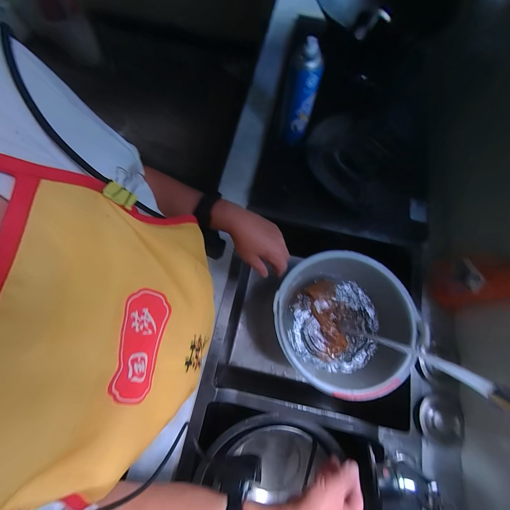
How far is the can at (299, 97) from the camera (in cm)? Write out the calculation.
Edge pixels: (315, 36), (285, 143)
True size ≈ 23.2 cm
Size in the image = sqrt((315 - 285)^2 + (143 - 36)^2) = 111 px
Focal length ≈ 230 px
Depth = focal length * true size / size in the image = 230 * 23.2 / 111 = 48.1 cm
